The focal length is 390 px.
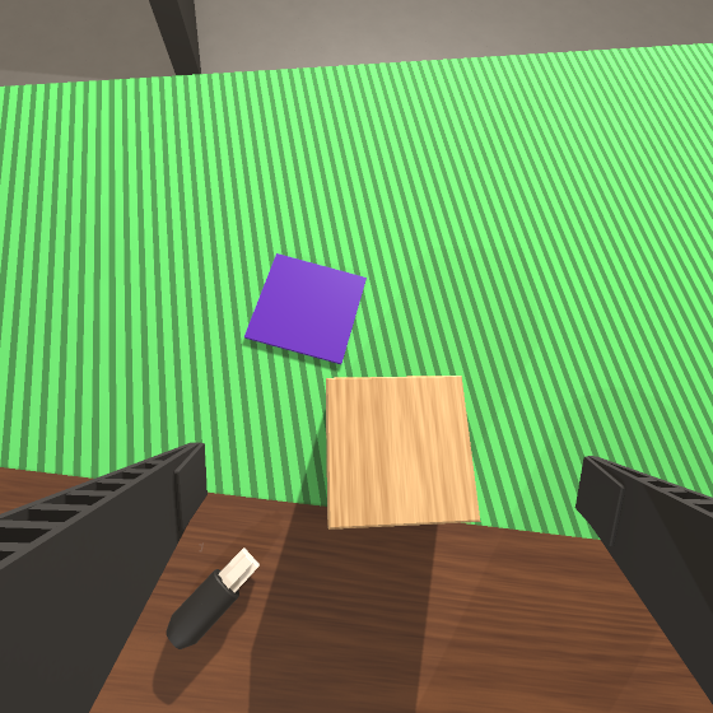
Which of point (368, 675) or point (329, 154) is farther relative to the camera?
point (329, 154)

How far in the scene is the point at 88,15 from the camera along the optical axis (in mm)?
1169

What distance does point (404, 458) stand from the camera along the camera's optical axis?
0.162m

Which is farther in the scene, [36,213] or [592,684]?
[36,213]

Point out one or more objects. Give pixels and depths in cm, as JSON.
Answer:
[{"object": "plug", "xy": [209, 601], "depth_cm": 18.1}, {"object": "cube", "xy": [399, 452], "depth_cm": 16.3}, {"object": "tile", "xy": [307, 308], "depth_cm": 24.5}]

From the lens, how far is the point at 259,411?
0.740ft

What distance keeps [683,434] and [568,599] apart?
0.408 ft

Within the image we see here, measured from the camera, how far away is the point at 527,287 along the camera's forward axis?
0.873 feet

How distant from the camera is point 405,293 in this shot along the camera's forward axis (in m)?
0.257

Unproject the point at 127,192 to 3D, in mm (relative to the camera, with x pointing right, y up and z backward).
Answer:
(-156, 111, -266)

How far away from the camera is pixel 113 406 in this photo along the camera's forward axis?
0.723 feet

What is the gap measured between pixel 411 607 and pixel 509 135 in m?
0.336

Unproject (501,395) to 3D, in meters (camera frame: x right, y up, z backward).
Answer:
(0.089, -0.024, -0.240)

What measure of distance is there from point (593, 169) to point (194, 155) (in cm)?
30.3

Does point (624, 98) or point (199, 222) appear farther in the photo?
point (624, 98)

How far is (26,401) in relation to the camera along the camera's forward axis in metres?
0.218

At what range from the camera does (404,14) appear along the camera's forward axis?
1.279 meters

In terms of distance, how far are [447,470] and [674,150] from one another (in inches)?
13.58
